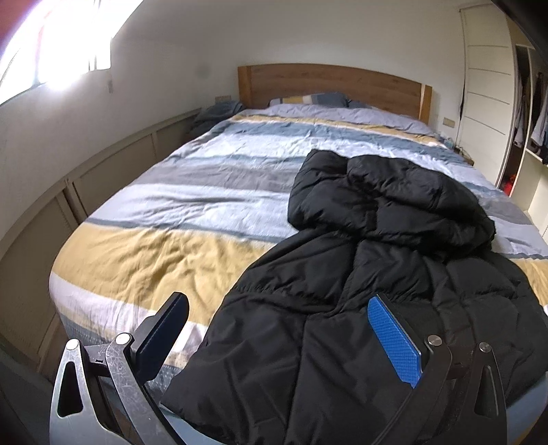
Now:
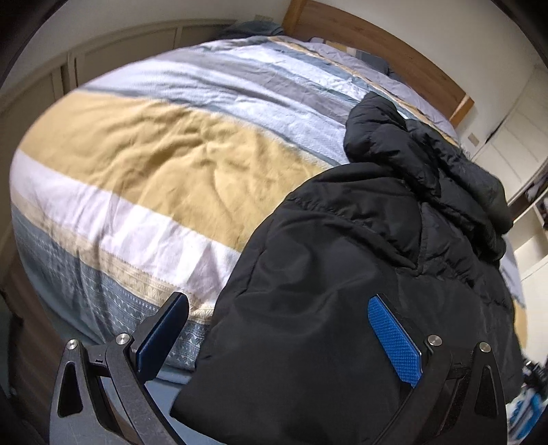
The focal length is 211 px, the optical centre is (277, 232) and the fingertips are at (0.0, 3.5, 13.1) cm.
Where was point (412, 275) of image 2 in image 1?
[324, 317]
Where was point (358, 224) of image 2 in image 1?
[278, 292]
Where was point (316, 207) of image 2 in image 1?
[249, 289]
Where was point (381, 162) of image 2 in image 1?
[317, 223]
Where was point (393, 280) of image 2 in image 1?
[299, 328]
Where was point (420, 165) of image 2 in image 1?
[346, 212]
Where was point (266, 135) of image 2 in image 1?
[223, 239]
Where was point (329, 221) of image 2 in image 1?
[251, 298]
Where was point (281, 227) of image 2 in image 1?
[222, 309]
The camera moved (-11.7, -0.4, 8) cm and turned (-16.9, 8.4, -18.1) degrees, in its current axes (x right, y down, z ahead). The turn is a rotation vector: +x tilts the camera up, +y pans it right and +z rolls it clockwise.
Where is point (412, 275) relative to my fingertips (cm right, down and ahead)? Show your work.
Same point in image 1: (324, 317)
Lens distortion: too large to triangulate
Depth by eye: about 15.2 cm
Right of the camera: about 11.5 cm
Down from the camera: about 3.7 cm
Offset = (right, down, depth) - fingertips = (11.5, 3.7, 15.2) - (0.0, 3.5, 13.1) = (11.5, 0.2, 2.1) cm
Would the fingertips close on that exact spot? no
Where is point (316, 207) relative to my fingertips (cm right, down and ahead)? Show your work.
Same point in image 1: (249, 289)
Lens distortion: small
Corrected for the turn = (249, 289) rotated by (16.9, -8.4, 18.1) degrees = (211, 211)
Shift in x = 211 - 316 = -105 px
Pixels from centre = 211 - 277 = -66 px
Depth = (focal length * move right - pixels from centre * move ahead) / shift = (211 * (-11.7) - (-66) * 8) / (-105) = (-2468.7 - (-528)) / (-105) = -1940.7 / (-105) = 18.5 cm
Right of the camera = (x - centre x) * depth / focal length = (316 - 277) * 18.5 / 211 = 3.4 cm
Down from the camera = (y - centre y) * depth / focal length = (207 - 232) * 18.5 / 211 = -2.2 cm
Offset = (right, down, depth) - fingertips = (3.4, -2.2, 18.5) - (0.0, 3.5, 13.1) = (3.4, -5.7, 5.4) cm
Would the fingertips close on that exact spot? no
